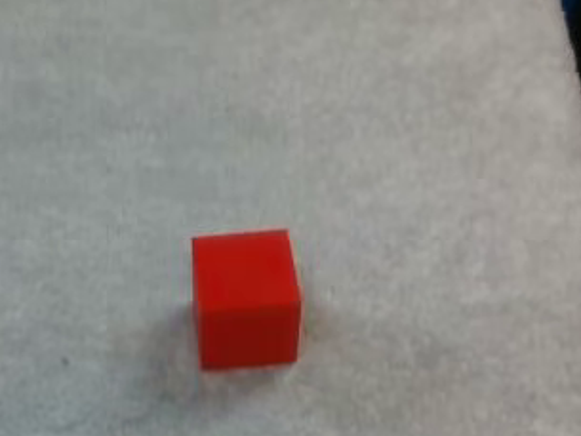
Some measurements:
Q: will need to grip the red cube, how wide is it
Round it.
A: 0.04 meters
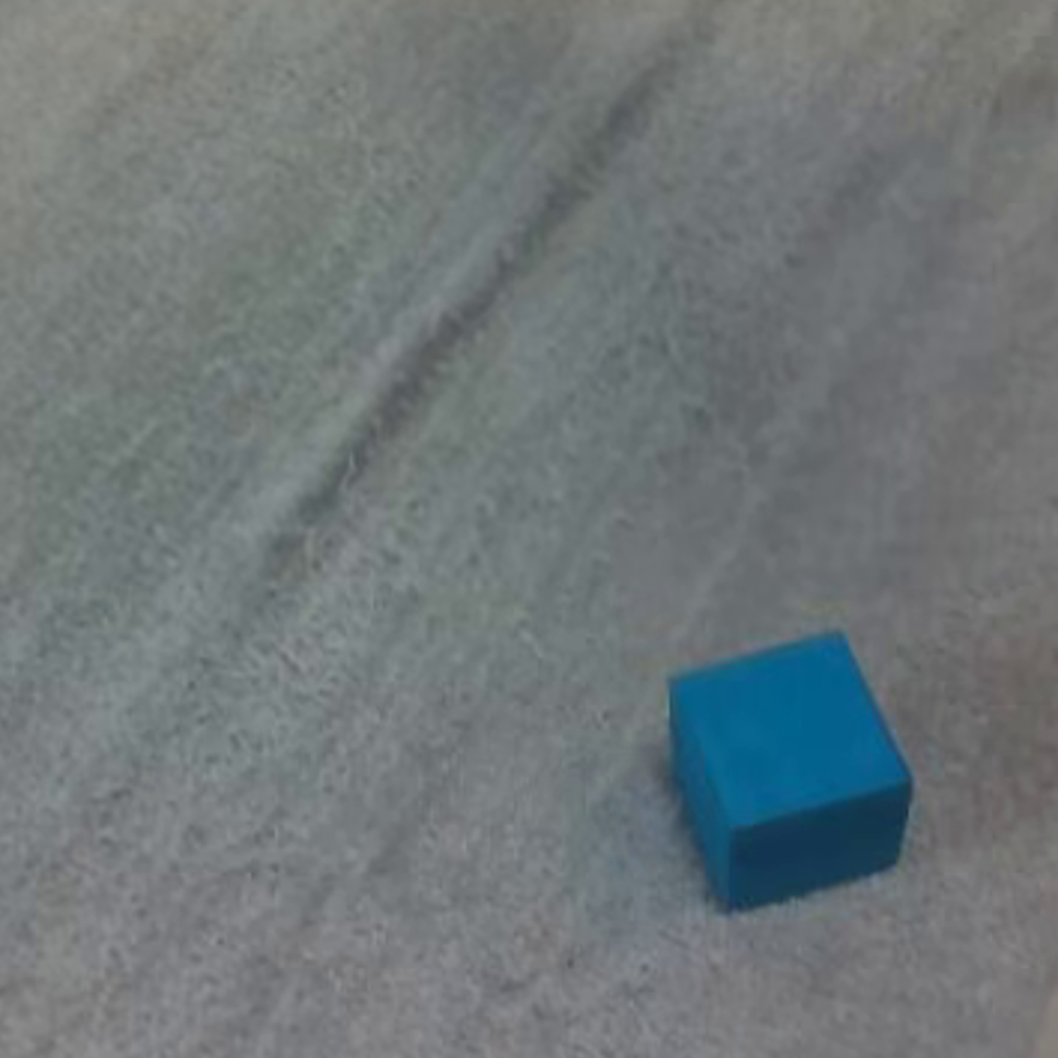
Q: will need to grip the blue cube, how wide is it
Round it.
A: 0.05 meters
